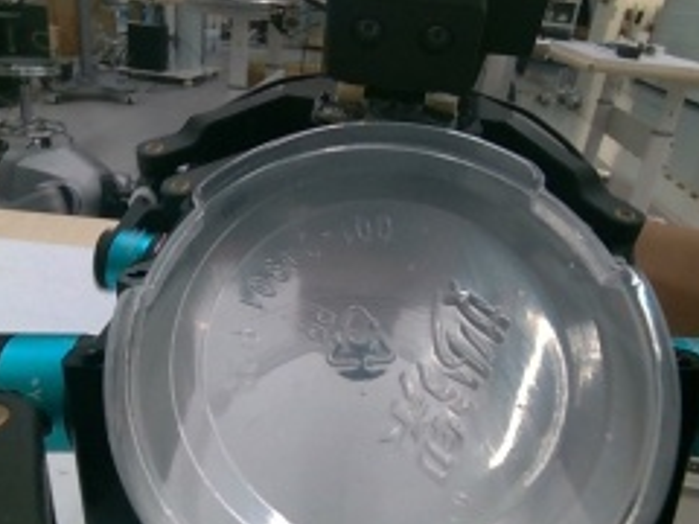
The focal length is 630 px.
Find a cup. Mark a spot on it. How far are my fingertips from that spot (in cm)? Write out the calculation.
Where the fingertips would meet: pixel (354, 338), depth ≈ 11.4 cm
Cup: pixel (382, 385), depth ≈ 8.2 cm
Forward = object depth - fingertip depth = 8.2 - 11.4 = -3.2 cm
Right of the fingertips ≈ 0.1 cm
Down from the fingertips ≈ 0.4 cm
Distance = √(forward² + right² + down²) = √((-3.2)² + 0.1² + 0.4²) = 3.2 cm
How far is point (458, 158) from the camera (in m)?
0.080
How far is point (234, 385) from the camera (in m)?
0.083
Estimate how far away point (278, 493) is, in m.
0.079
